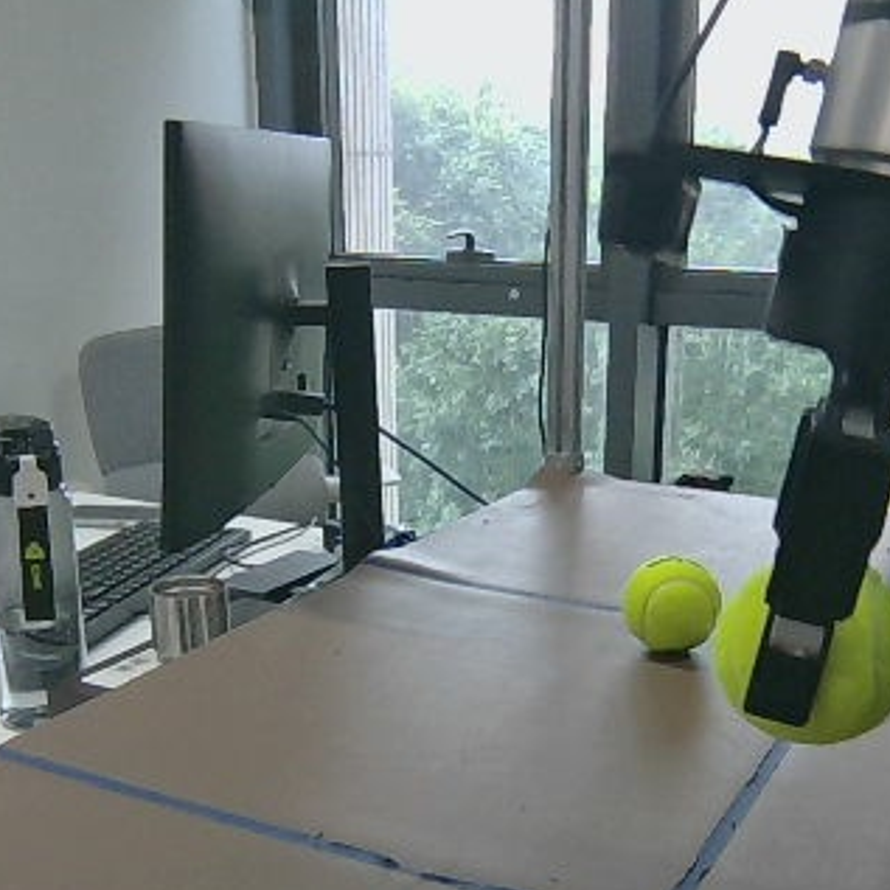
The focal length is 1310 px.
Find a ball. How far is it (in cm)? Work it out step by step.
Pixel: (675, 593)
Edges: (671, 557), (671, 652)
Span in the image = 652 − 557 = 95 px
Real span ≈ 6.5 cm
Distance from the camera = focal length × real span / span in the image = 1310 × 6.5 / 95 = 89.6 cm
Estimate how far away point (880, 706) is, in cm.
44.0
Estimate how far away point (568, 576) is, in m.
1.08
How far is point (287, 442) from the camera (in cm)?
124.3
